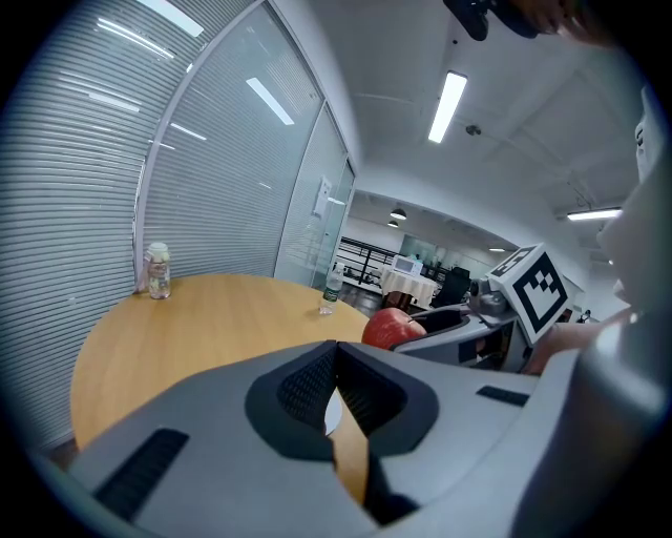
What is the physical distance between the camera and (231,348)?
0.337 meters

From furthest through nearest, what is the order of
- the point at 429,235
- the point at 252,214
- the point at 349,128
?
the point at 429,235, the point at 349,128, the point at 252,214

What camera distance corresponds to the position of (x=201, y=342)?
31.1cm

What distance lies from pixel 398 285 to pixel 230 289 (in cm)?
215.8

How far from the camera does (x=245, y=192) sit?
0.846 metres

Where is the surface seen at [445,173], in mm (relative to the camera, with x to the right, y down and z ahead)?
(2250, -1933, 2598)

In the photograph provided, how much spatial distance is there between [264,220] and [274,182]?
295 mm

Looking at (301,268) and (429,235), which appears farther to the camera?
(429,235)

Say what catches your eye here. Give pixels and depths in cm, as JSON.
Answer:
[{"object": "apple", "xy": [394, 329], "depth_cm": 15.4}]

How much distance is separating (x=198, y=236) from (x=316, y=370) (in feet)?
3.036

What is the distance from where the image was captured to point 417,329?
0.152 m

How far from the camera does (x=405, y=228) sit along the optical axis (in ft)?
13.572

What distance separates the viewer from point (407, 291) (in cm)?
221.5

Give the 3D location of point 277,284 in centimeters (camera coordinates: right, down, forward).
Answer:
(-30.7, 8.6, 80.1)

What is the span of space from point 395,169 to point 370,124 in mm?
1041

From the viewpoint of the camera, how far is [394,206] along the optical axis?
410.4 centimetres

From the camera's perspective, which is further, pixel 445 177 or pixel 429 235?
pixel 429 235

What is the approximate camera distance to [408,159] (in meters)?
2.749
